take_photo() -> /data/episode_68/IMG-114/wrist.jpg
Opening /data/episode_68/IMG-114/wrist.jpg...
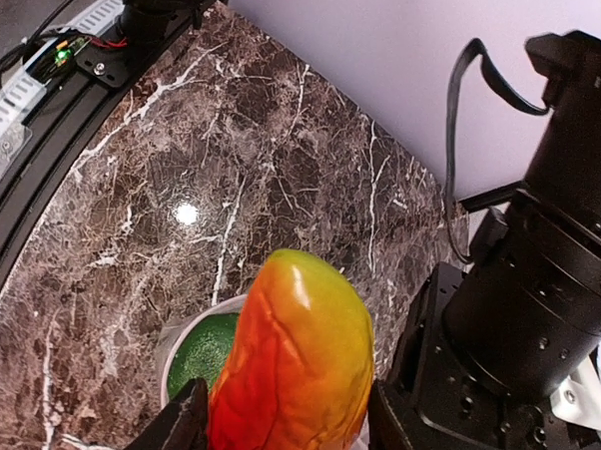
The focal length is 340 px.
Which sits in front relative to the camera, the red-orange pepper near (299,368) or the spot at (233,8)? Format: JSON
{"result": "red-orange pepper near (299,368)"}
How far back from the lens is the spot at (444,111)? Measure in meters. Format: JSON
{"result_m": 0.585}
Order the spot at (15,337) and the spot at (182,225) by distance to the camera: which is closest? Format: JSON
{"result": "spot at (15,337)"}
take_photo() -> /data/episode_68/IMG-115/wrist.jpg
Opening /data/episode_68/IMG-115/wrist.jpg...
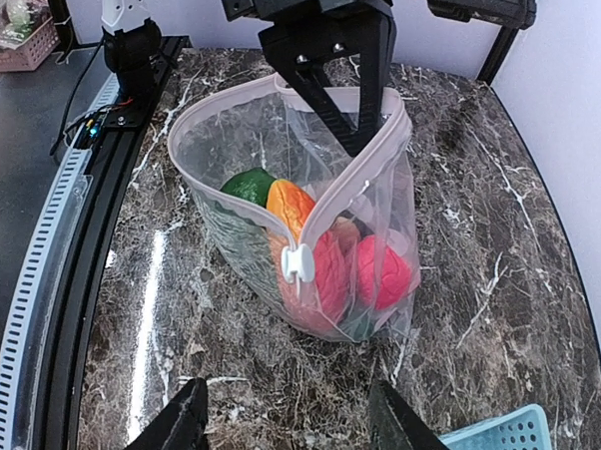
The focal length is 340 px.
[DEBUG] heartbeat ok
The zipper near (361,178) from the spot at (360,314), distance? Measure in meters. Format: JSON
{"result_m": 0.146}
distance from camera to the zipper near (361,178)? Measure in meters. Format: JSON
{"result_m": 0.155}
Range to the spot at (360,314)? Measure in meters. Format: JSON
{"result_m": 0.265}
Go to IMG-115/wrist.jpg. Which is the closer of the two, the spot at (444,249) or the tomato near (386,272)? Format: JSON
{"result": "tomato near (386,272)"}
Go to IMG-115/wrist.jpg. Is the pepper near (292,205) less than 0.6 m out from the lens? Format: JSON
{"result": true}
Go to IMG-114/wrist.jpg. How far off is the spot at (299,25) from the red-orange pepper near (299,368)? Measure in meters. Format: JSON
{"result_m": 0.578}
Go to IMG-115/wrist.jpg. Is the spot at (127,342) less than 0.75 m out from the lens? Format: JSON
{"result": true}
